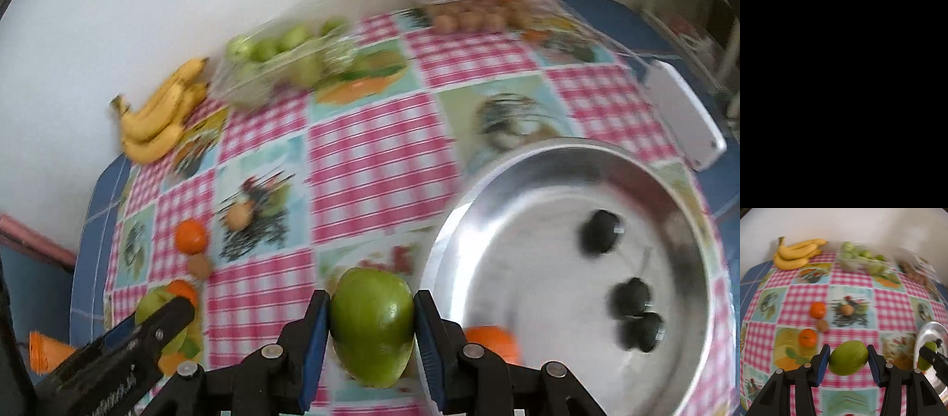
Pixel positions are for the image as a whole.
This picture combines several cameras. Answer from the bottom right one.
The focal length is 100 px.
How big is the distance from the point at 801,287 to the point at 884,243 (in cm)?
36.2

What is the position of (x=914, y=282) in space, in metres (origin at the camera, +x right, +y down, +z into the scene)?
(0.288, -0.132, 0.319)

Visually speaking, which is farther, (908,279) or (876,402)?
(908,279)

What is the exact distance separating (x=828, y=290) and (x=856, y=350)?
0.643 feet

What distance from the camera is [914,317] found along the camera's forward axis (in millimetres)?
234

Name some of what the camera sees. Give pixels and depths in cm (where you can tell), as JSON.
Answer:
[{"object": "counter", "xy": [757, 275]}, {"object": "green mango", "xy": [848, 357], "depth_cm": 9.3}, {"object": "brown kiwi", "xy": [822, 325], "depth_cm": 19.0}]

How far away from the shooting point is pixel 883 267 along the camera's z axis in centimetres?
26.0

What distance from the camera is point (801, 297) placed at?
0.24 metres

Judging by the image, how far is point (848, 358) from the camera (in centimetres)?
9.2

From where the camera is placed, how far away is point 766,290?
0.25m

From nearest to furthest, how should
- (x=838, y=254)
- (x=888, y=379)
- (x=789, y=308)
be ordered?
1. (x=888, y=379)
2. (x=789, y=308)
3. (x=838, y=254)

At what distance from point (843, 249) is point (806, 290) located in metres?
0.18

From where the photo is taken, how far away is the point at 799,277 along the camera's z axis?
281 millimetres

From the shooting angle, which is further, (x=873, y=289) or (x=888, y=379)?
(x=873, y=289)

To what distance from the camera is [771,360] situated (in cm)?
16.1

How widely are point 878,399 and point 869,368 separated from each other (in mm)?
79

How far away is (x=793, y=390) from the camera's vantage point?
0.14 meters

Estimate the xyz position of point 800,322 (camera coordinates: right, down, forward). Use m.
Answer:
(-0.100, 0.022, 0.211)
